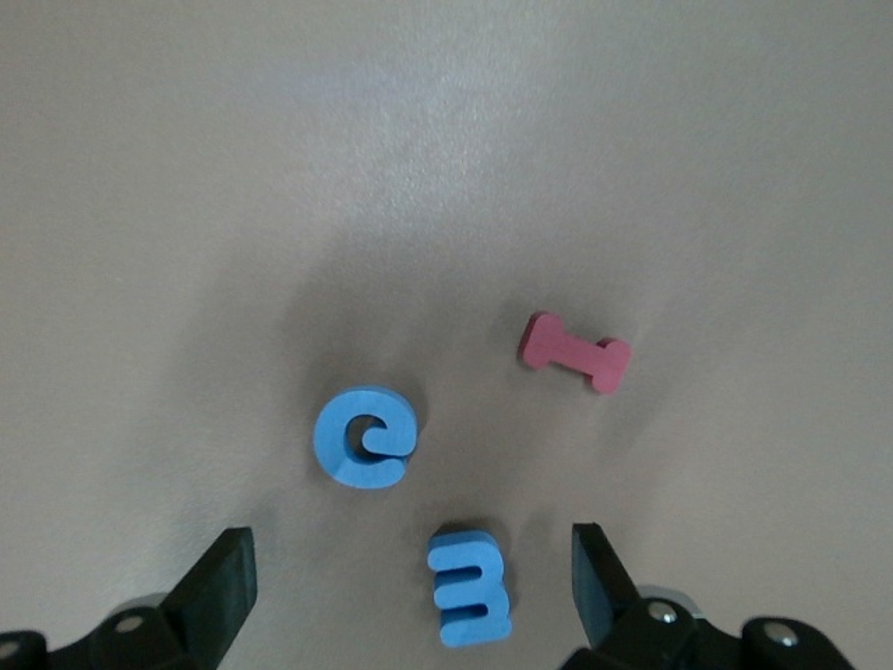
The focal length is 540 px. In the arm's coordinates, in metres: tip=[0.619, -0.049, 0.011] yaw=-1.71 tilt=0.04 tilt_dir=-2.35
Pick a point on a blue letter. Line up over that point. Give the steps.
Blue letter: pixel (388, 443)
Where the gripper would land: (414, 510)
Error right in the image ≈ -0.008 m
Error up in the image ≈ 0.026 m
Image right, in the arm's axes = (cos(yaw), sin(yaw)) = (cos(-1.71), sin(-1.71)) = (-0.139, -0.990)
Image up, in the arm's axes = (-sin(yaw), cos(yaw)) = (0.990, -0.139)
Move = error right × image right + error up × image up = -0.008 × (-0.139, -0.990) + 0.026 × (0.990, -0.139) = (0.027, 0.004) m
Goal = tip + move = (0.619, -0.049) + (0.027, 0.004) = (0.646, -0.045) m
Distance to move = √(0.027² + 0.004²) = 0.027 m
Already lined up (within 0.02 m)? 0.027 ≥ 0.02, so no
